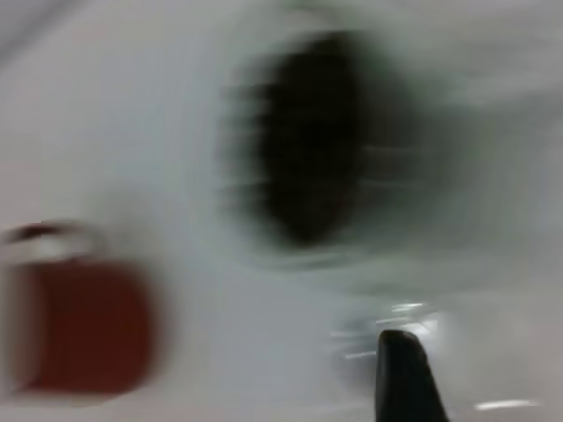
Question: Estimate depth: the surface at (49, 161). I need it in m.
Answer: It's about 0.511 m away.

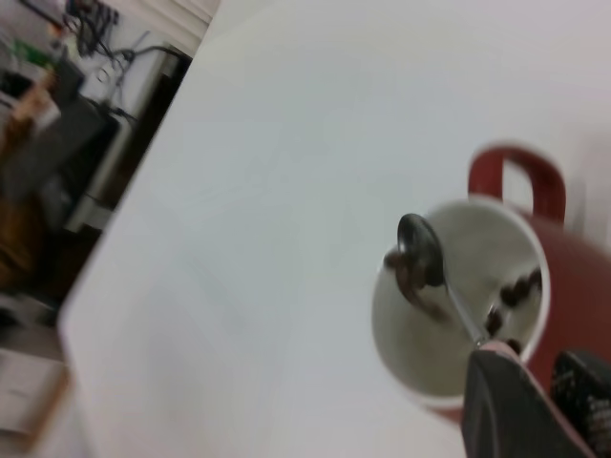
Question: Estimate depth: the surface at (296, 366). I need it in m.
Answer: It's about 0.403 m away.

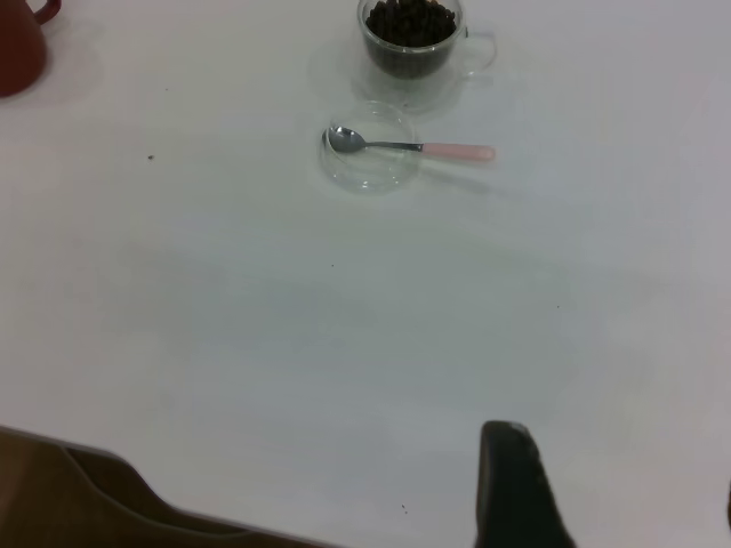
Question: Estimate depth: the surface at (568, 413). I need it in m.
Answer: It's about 0.484 m away.

